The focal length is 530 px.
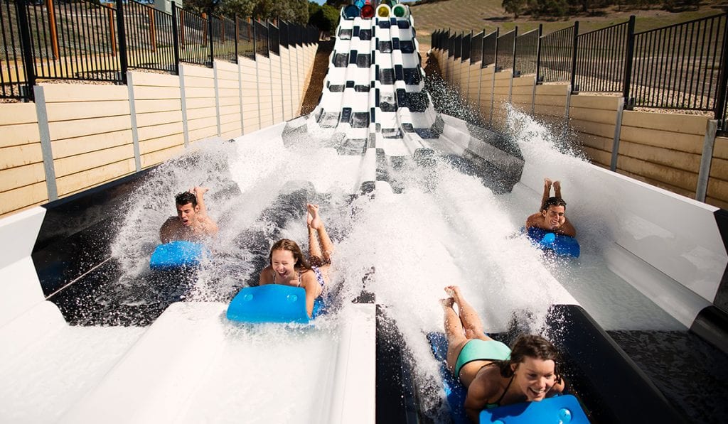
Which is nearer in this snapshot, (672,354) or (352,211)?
(672,354)

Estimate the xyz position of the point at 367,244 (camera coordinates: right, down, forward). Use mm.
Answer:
(22, 223, 3631)

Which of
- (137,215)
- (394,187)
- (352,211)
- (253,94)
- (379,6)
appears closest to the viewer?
(137,215)

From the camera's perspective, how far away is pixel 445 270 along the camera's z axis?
338 centimetres

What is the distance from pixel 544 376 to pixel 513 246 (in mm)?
2137

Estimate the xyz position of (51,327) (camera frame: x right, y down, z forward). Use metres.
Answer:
(-1.49, 0.55, 2.53)

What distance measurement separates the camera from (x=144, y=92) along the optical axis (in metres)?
4.80

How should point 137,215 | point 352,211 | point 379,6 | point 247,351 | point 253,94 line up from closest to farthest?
1. point 247,351
2. point 137,215
3. point 352,211
4. point 253,94
5. point 379,6

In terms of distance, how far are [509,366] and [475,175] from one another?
15.2 feet

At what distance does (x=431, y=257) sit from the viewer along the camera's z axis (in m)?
3.59

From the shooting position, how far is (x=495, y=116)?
934 cm

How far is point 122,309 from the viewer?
270 centimetres

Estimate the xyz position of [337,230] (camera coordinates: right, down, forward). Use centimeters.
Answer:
(-20, 14, 405)

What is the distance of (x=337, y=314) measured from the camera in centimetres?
256

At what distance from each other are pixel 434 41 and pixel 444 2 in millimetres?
30982

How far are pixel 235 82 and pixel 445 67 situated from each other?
8910mm

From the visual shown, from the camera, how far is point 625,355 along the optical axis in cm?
194

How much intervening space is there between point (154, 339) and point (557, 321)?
5.60 ft

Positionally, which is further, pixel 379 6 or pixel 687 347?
pixel 379 6

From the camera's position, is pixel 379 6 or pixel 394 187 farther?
pixel 379 6

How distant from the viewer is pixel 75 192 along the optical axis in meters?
3.72

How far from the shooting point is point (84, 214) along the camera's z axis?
316cm

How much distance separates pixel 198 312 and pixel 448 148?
20.3 ft
